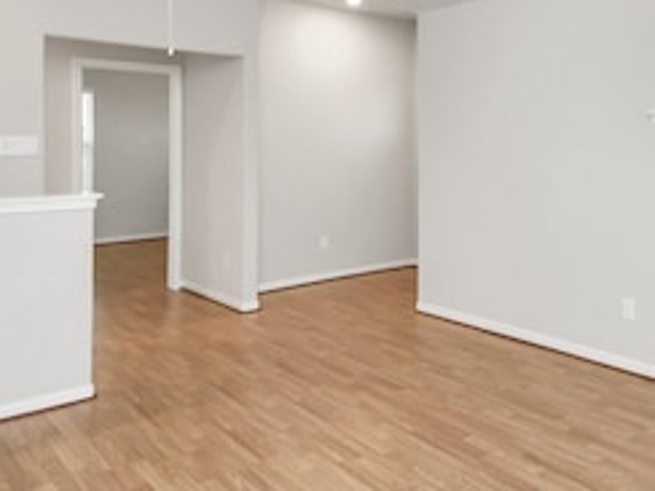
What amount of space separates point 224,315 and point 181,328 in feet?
1.35

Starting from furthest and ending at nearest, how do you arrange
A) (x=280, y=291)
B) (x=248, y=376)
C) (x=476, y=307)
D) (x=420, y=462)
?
(x=280, y=291)
(x=476, y=307)
(x=248, y=376)
(x=420, y=462)

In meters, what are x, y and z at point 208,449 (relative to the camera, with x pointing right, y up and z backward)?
(-0.47, -0.88, -3.29)

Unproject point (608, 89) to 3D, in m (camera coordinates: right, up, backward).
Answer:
(1.77, 0.97, -3.75)

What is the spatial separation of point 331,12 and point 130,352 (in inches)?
139

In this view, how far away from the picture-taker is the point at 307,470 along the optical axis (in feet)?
9.88

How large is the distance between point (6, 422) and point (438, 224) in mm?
3035

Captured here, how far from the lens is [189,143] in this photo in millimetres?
6218

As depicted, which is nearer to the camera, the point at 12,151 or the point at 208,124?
the point at 12,151

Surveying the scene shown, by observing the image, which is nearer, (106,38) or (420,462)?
(420,462)

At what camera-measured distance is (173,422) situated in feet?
11.8

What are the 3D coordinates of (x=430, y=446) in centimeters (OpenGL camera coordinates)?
(51, -90, -313)

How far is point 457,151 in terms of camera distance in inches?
198

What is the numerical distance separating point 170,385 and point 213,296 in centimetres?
202

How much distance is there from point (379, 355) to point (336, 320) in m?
0.90

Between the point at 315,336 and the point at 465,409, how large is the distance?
5.31ft

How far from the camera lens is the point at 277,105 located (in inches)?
242

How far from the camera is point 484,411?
11.4 ft

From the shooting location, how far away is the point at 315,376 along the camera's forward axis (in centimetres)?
411

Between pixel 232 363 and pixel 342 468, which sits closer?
pixel 342 468

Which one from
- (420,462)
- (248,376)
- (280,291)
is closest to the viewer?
(420,462)

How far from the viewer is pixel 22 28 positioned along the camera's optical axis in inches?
175

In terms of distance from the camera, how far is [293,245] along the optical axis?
6.43m
